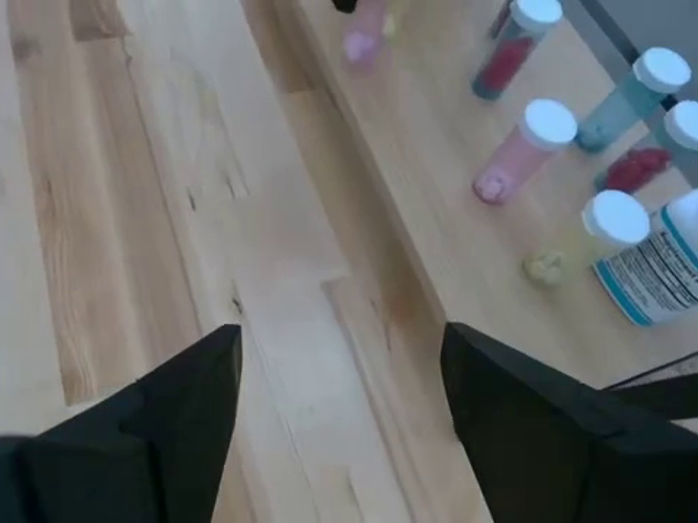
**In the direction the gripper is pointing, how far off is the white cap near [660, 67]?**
I'd say 17.5 centimeters.

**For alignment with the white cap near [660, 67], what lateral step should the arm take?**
That's 18.1 centimeters right.

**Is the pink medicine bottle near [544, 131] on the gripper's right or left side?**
That's right.

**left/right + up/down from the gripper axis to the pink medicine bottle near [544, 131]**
Move 10.4 centimeters right and 3.7 centimeters up.

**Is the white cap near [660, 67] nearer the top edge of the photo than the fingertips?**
Yes.

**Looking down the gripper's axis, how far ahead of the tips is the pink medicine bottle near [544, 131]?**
I'd say 13.4 centimeters.

